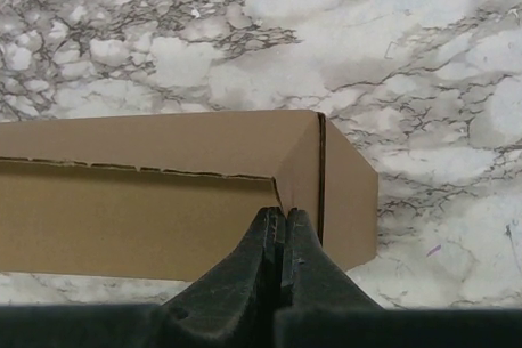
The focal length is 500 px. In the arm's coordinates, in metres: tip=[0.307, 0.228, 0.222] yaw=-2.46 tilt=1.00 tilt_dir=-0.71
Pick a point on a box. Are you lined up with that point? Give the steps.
Box: at (112, 195)
Going straight down, the gripper lands at: (376, 215)
Offset right in the picture ≈ -0.086 m
Offset up in the picture ≈ 0.010 m
Picture right, in the arm's axes = (cos(yaw), sin(yaw)) = (cos(-2.46), sin(-2.46)) = (-0.777, -0.630)
Picture up, in the arm's axes = (-sin(yaw), cos(yaw)) = (0.630, -0.777)
Move = offset right × picture right + offset up × picture up = -0.086 × (-0.777, -0.630) + 0.010 × (0.630, -0.777) = (0.073, 0.046) m
New position = tip + move = (0.307, 0.228) + (0.073, 0.046) = (0.380, 0.274) m
Distance to move = √(0.073² + 0.046²) = 0.086 m
Lined up (within 0.02 m)? 0.086 ≥ 0.02, so no
